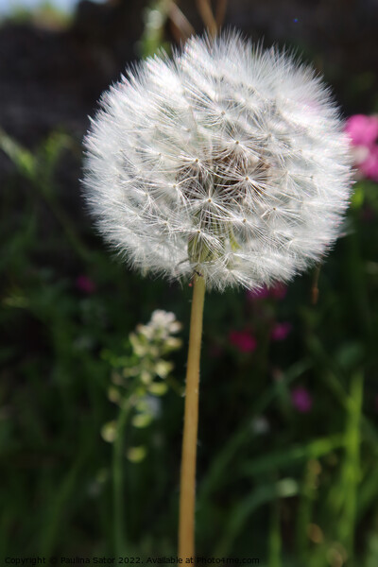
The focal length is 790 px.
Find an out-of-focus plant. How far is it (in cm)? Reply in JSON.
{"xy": [137, 395], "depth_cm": 16.7}
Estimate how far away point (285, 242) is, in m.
0.141
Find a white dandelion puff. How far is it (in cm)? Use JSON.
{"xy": [218, 164], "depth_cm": 13.7}
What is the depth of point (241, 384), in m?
0.225
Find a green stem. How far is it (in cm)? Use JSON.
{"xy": [190, 425], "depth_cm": 13.2}
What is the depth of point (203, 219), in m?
0.136
